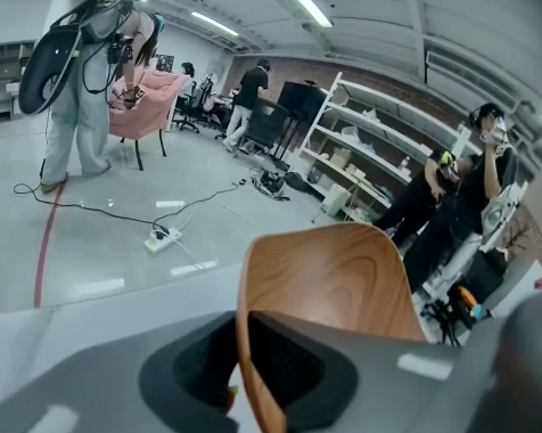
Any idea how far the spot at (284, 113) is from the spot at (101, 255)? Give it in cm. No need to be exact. 244 cm or so.
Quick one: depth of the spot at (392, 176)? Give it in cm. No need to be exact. Roughly 247 cm.
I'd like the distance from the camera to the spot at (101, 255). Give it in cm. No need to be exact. About 51 cm from the camera.
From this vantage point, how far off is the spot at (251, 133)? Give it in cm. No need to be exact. That's 230 cm.
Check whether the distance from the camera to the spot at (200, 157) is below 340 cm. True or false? True
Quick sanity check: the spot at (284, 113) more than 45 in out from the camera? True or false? True
